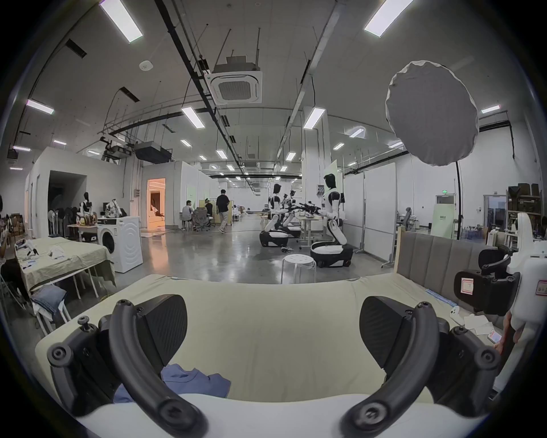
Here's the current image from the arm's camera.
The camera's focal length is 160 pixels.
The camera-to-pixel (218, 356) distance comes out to 0.41 m.
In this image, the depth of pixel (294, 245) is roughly 4.25 m.
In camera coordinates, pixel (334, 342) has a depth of 0.48 m.
